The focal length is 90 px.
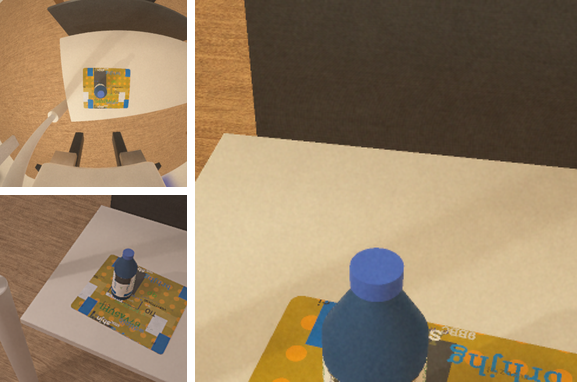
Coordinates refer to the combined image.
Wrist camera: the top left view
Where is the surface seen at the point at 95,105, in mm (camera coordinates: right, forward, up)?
(14, 576, -79)

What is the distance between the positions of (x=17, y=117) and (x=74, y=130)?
1575mm

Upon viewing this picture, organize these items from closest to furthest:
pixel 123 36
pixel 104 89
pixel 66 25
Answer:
pixel 104 89, pixel 123 36, pixel 66 25

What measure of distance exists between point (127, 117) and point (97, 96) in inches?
51.13

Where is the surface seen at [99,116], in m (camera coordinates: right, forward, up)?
(0.038, 0.593, -0.156)

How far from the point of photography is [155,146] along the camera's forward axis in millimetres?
1643

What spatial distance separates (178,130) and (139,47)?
2607 mm

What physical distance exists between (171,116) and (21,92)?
331.7cm

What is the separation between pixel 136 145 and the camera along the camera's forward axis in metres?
1.635

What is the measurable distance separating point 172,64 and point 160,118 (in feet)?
4.811

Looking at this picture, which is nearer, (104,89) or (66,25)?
(104,89)

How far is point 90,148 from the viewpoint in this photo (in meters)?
1.686

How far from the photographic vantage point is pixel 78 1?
29.8cm

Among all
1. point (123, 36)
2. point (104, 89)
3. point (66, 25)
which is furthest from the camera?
point (66, 25)

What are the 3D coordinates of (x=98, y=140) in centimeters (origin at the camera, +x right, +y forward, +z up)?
(8.9, 163.0, -91.8)

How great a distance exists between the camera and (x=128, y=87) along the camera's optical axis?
21.31 inches

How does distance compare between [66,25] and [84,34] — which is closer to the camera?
[84,34]

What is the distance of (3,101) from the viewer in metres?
1.625

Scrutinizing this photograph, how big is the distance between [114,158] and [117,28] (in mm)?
2442

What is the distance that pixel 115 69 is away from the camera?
0.524 metres

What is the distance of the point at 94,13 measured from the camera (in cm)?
43.7

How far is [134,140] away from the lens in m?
1.608
